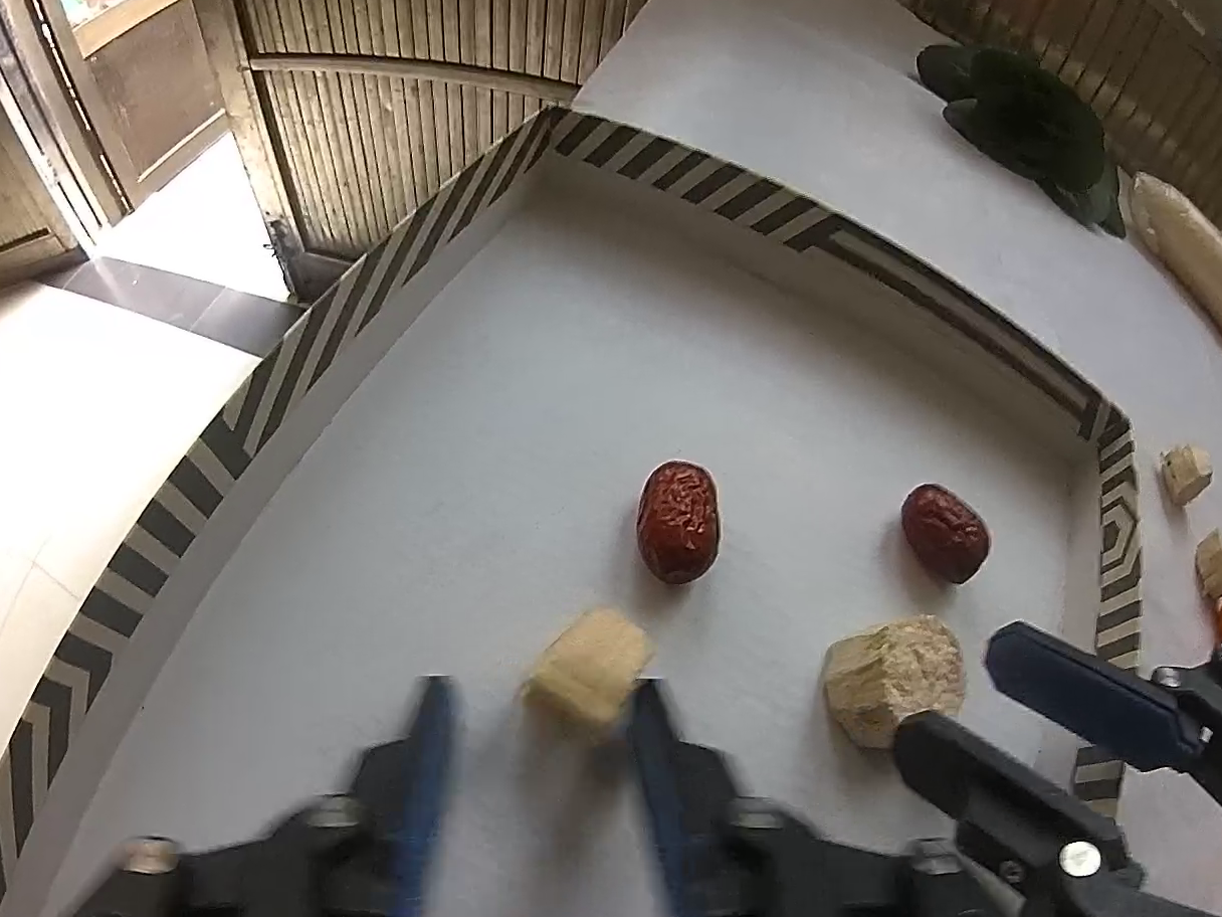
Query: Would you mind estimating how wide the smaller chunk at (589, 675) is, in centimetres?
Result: roughly 1.7cm
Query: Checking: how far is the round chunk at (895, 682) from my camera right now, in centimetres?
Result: roughly 11.4cm
